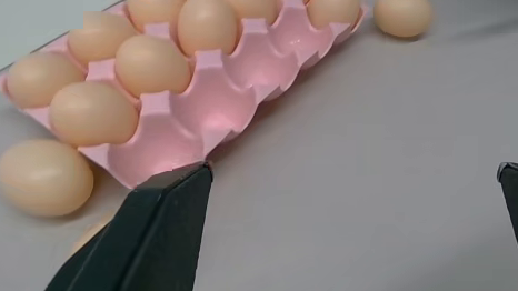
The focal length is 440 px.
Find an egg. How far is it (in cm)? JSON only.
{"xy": [43, 176], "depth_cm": 21.8}
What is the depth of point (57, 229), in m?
0.232
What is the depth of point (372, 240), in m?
0.245
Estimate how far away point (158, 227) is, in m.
0.070
